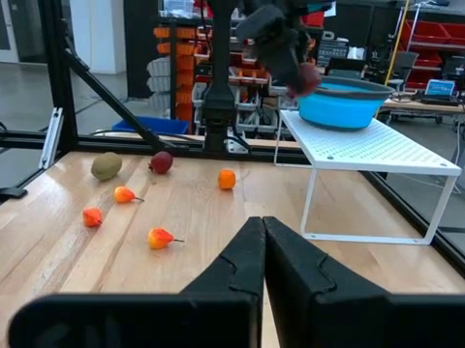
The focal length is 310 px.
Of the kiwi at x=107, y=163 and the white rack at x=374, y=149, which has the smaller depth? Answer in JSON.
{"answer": "white rack"}

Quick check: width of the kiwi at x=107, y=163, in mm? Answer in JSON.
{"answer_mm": 56}

